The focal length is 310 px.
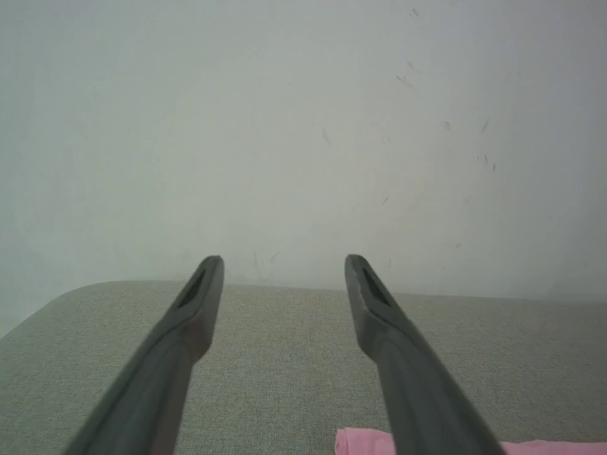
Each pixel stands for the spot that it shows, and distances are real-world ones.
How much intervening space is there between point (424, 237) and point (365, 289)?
0.547 m

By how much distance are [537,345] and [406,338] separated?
413mm

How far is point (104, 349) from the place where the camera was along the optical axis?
33.5cm

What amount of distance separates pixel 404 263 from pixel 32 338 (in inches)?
23.02

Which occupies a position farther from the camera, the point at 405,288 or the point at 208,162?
the point at 405,288

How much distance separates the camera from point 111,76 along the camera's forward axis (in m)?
0.494

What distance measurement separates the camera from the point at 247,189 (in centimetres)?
56.3

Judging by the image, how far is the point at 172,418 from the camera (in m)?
0.064

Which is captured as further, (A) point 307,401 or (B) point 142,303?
(B) point 142,303

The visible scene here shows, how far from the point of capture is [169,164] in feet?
1.795

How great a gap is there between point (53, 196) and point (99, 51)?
11.21 inches

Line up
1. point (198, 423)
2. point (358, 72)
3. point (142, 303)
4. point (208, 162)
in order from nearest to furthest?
point (198, 423), point (142, 303), point (358, 72), point (208, 162)

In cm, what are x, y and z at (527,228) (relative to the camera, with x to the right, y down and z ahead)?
(41.5, 0.2, 58.5)

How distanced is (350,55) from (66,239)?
634mm

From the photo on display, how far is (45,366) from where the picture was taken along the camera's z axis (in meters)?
0.310

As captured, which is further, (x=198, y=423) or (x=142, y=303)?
(x=142, y=303)

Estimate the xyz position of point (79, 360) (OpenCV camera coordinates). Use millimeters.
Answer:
(-235, 140, 317)

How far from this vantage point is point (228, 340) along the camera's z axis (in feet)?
1.159

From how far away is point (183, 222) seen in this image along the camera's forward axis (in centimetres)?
58.7

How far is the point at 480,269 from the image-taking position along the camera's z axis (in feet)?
2.026

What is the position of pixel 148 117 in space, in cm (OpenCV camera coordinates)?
(-26.6, -18.7, 51.8)

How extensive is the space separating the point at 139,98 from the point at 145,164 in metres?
0.113

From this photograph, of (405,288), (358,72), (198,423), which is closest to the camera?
(198,423)
